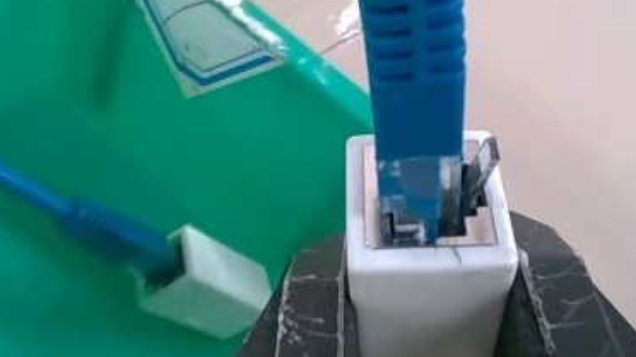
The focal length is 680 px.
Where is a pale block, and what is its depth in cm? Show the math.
Location: (202, 284)
Edge pixels: (182, 326), (226, 246)
Apparent size = √((226 - 182)² + (326 - 246)²) = 91 px
Real size ≈ 2.5 cm
Depth = focal length × real size / apparent size = 680 × 2.5 / 91 = 18.7 cm
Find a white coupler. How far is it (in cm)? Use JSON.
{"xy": [429, 284], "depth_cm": 7.4}
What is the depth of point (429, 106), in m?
0.069
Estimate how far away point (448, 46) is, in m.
0.068
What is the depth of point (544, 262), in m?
0.077
